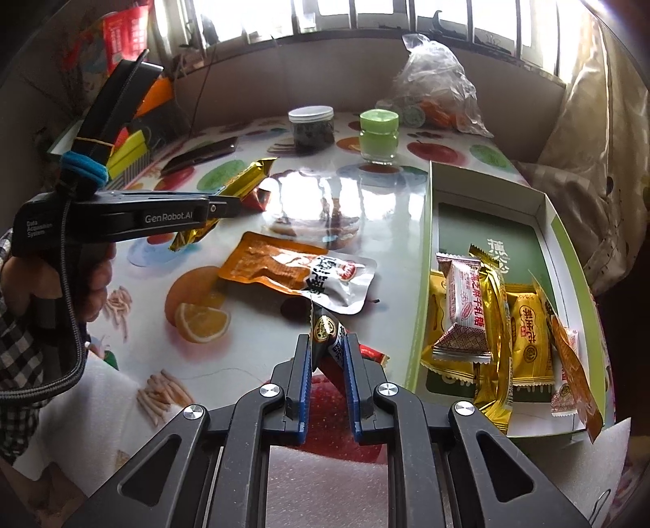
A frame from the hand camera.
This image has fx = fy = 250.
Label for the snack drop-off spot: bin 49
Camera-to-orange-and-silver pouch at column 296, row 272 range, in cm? Somewhere near 18.6 centimeters.
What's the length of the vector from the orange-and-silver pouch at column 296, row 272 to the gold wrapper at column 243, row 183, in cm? They're about 9.7 centimeters apart.
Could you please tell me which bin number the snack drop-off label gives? The label gives bin 49.
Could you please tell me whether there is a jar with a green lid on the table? Yes, there is.
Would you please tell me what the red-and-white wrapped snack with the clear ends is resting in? The open box with green edges
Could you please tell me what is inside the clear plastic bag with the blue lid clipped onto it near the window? The clear plastic bag near the window has no blue lid clipped onto it, and something orange shows inside it.
